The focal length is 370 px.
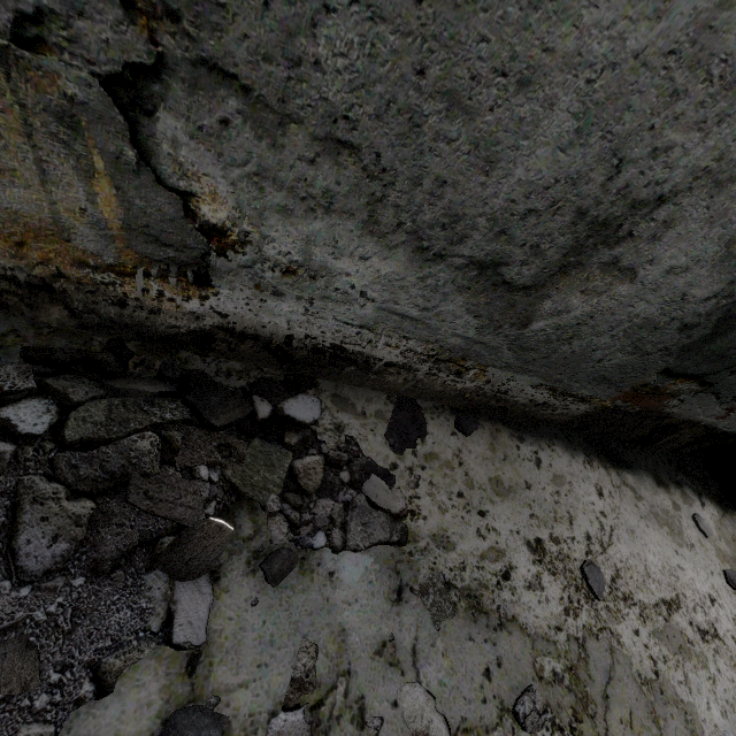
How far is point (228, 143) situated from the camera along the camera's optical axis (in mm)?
1188

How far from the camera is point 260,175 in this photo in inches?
50.1

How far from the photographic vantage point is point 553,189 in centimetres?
136

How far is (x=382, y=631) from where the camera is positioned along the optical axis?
1.53m

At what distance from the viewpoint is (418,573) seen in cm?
174

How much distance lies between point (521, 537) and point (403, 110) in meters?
2.15

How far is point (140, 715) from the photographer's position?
3.71 feet

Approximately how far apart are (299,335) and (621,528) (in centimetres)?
247

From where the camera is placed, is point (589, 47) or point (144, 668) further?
point (144, 668)

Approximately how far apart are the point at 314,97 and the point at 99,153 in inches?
28.5

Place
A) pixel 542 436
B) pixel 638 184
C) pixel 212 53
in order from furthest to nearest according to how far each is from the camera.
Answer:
pixel 542 436, pixel 638 184, pixel 212 53

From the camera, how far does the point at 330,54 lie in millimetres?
1029

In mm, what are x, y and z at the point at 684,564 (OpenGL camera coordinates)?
(2157, -1335, -2506)

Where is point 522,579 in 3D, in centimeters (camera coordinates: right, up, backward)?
(82, -111, -194)

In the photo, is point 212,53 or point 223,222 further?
point 223,222

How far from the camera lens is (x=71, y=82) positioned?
105 centimetres

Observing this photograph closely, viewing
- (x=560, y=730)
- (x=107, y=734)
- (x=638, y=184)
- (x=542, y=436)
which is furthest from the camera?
(x=542, y=436)

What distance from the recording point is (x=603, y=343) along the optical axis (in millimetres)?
2070

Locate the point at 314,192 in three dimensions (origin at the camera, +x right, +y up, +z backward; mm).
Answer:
(-193, 632, -1327)

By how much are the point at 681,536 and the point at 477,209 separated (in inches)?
114

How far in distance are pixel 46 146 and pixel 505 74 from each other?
4.72ft

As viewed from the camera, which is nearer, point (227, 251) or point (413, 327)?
point (227, 251)

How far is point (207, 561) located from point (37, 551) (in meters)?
0.53
